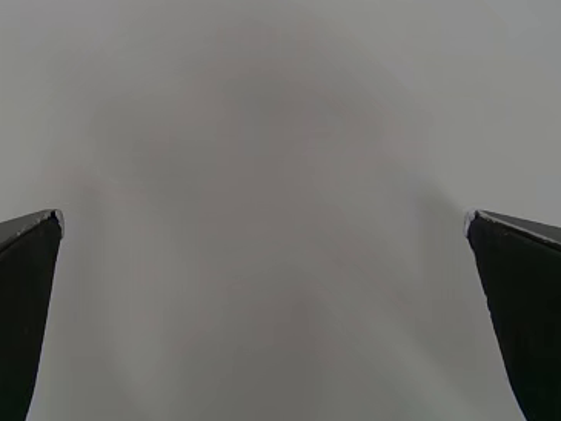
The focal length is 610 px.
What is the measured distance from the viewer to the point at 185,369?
11.4 centimetres

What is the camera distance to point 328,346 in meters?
0.114

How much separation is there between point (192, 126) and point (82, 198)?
29mm

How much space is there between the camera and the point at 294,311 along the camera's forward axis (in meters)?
0.118

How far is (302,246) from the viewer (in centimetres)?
12.2

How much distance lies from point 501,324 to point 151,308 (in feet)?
0.207

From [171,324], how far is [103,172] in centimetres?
3.8

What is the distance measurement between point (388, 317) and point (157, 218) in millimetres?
50

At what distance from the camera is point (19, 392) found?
0.076 m

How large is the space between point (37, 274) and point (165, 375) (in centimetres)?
3.7

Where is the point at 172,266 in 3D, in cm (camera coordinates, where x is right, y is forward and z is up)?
(-2.2, 12.2, -1.1)

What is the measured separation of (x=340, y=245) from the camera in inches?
4.76

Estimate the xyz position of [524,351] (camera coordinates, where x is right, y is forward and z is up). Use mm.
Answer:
(34, 89, -20)

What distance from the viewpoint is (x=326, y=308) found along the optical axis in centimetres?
11.7

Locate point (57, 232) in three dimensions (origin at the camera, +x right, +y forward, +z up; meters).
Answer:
(-0.036, 0.096, -0.004)

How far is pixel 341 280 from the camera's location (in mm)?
119

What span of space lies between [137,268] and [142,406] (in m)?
0.027

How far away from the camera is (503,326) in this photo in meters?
0.094
